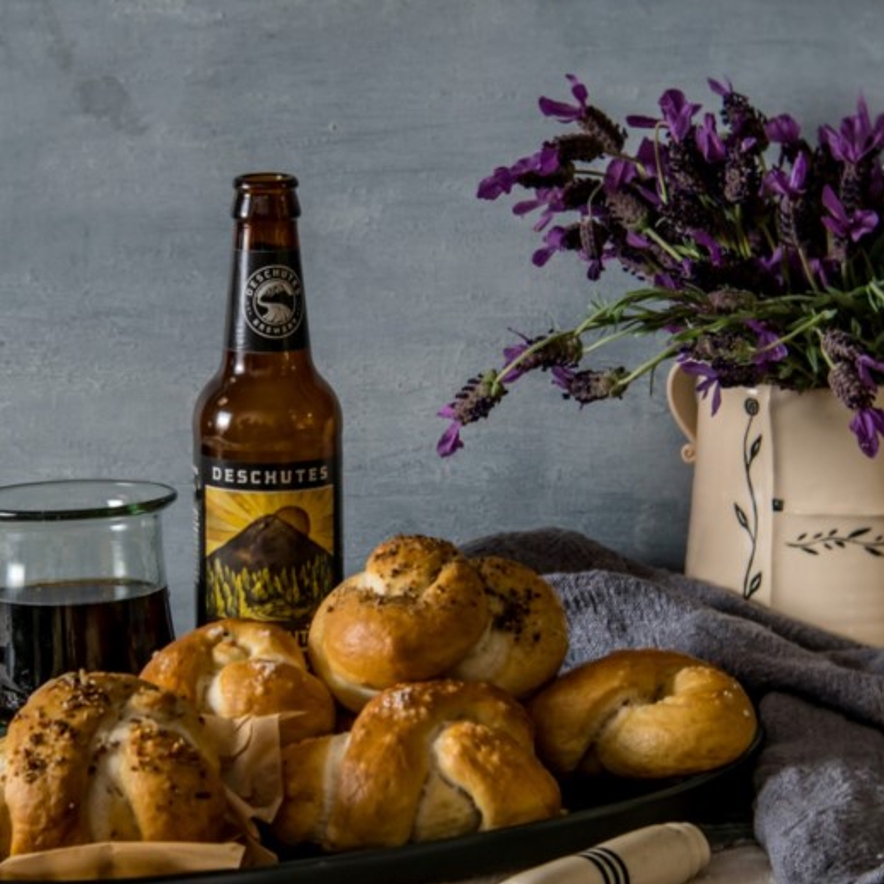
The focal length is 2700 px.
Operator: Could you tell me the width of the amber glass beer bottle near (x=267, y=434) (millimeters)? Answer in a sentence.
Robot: The real width of the amber glass beer bottle near (x=267, y=434) is roughly 63 mm.
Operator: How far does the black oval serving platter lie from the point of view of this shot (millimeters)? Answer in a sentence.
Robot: From where the picture was taken, the black oval serving platter is about 964 mm away.
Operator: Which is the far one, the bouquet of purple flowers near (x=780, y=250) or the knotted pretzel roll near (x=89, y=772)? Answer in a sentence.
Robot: In terms of distance to the camera, between the bouquet of purple flowers near (x=780, y=250) and the knotted pretzel roll near (x=89, y=772) the larger belongs to the bouquet of purple flowers.
